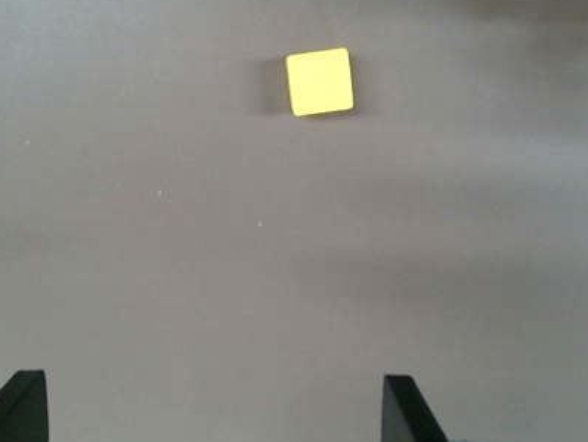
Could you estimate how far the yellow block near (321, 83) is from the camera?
It's 46.6 centimeters away.
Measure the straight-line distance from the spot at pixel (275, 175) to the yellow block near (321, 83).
approx 10.5 centimeters
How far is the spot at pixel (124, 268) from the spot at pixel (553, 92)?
That's roughly 43.2 centimeters.
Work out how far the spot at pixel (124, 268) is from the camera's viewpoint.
Maybe 55.1 centimeters.
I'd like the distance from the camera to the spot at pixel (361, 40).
It's roughly 50.3 centimeters from the lens.
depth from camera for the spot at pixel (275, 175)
About 53.3 centimeters from the camera.
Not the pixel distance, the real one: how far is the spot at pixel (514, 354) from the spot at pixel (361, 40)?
Around 34.6 centimeters, point to point.
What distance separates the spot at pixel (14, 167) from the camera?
51.8 centimeters or so.
